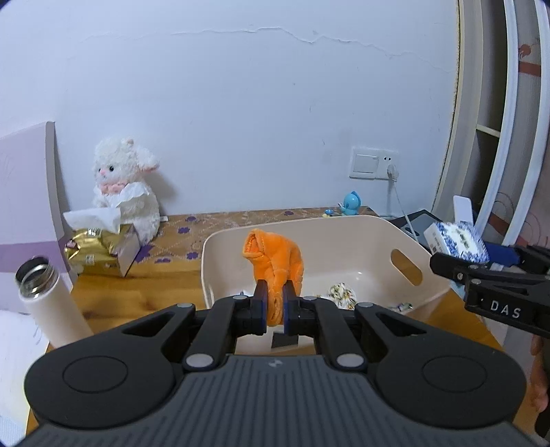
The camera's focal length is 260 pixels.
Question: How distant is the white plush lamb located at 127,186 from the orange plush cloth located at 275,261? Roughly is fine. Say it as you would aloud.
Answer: Forty-four centimetres.

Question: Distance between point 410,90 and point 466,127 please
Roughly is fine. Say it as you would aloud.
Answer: Thirty centimetres.

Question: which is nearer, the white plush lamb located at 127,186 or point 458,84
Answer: The white plush lamb located at 127,186.

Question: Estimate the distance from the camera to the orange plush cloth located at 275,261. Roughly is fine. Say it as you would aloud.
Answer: Fifteen centimetres.

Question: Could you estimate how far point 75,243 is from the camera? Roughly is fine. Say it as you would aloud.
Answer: Thirty-nine centimetres.

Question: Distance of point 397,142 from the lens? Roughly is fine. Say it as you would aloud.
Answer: Sixty-eight centimetres.

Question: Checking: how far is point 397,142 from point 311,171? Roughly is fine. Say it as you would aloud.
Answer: Twenty-nine centimetres.

